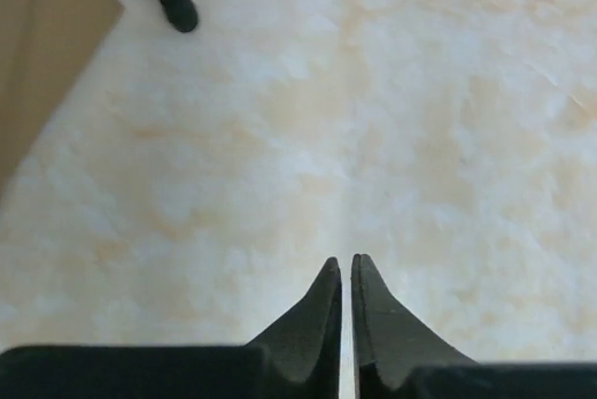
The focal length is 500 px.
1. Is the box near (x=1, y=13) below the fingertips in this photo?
no
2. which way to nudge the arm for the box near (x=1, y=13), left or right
left
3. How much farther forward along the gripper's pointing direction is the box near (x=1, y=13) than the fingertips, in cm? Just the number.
10.2
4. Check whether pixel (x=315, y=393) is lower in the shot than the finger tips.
yes
